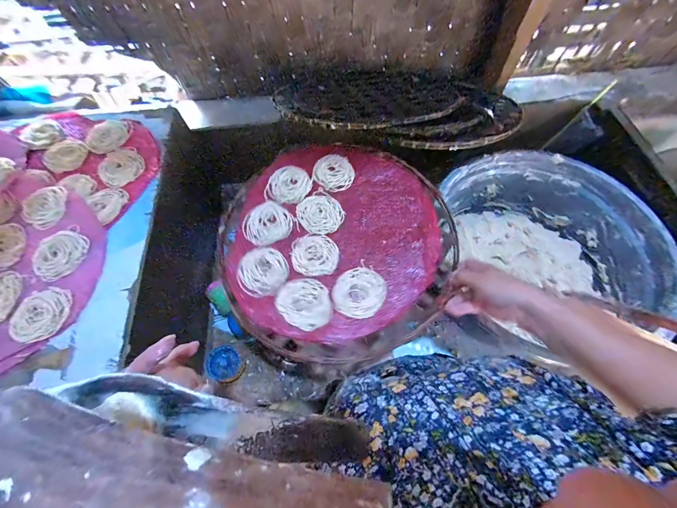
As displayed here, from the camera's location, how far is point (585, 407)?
234mm

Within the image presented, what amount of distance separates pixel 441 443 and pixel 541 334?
216 mm

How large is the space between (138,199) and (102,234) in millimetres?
74

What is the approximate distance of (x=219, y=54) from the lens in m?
0.692

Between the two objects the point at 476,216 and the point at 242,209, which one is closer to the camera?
the point at 242,209

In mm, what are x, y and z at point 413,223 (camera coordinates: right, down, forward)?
(125, -51, 482)

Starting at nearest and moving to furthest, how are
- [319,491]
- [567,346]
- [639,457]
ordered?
[319,491]
[639,457]
[567,346]

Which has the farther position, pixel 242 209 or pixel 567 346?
pixel 242 209

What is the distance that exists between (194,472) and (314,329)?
0.293 metres

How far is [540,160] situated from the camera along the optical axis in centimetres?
59.0

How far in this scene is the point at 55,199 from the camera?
18.40 inches

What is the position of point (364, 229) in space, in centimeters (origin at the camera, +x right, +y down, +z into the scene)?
(4.3, -4.0, 48.3)

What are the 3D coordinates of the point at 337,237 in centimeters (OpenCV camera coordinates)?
(-0.1, -2.6, 47.6)

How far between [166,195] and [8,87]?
0.705m

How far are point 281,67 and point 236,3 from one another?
14.9 centimetres

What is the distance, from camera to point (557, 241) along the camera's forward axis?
613 millimetres

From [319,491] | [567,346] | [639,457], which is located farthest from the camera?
[567,346]

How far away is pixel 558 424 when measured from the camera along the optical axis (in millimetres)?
228

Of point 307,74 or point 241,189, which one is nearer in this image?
point 241,189

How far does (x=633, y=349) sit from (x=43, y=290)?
743 mm

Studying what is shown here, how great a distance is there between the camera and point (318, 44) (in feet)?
2.201

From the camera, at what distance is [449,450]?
23.0 cm

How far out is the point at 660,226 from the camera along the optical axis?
508 mm
